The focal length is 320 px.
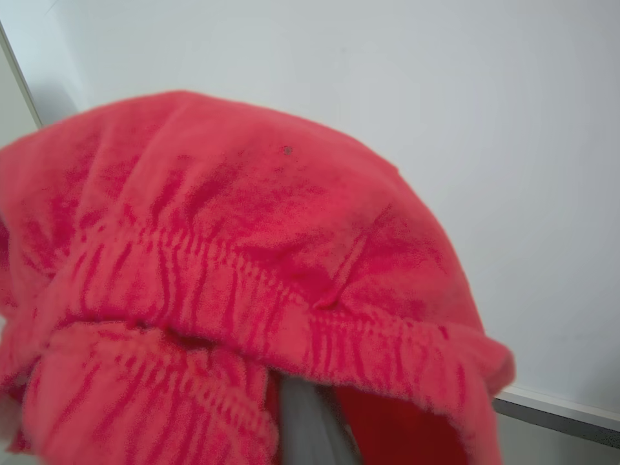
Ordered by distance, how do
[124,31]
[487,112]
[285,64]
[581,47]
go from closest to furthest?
[581,47] < [487,112] < [285,64] < [124,31]

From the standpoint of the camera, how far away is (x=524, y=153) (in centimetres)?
40.3

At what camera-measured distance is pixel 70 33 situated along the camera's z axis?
0.61m

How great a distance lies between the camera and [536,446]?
0.51 meters

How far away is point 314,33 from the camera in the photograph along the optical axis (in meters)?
0.45

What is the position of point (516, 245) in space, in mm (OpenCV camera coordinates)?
(271, 18, 454)

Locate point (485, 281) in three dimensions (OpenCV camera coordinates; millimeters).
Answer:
(256, 73, 496)

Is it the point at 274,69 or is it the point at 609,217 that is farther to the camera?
the point at 274,69

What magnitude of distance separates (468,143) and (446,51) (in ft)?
0.36

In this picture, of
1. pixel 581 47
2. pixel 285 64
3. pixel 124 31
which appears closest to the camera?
pixel 581 47

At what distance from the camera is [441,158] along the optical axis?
449 mm

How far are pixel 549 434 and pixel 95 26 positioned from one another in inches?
43.70

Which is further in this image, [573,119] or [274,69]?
[274,69]

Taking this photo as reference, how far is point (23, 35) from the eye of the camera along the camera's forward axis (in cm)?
57.7

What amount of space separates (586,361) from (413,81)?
46.3 cm

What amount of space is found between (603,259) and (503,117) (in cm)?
21.0

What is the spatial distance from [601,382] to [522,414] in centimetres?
13.5

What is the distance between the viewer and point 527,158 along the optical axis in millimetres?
404

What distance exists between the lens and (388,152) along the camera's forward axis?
47.6cm

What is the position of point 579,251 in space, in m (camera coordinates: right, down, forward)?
(0.328, 0.024, 0.421)

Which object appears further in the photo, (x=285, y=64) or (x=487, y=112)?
(x=285, y=64)

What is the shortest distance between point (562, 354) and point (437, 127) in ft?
1.25

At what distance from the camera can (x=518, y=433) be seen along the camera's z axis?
20.92 inches
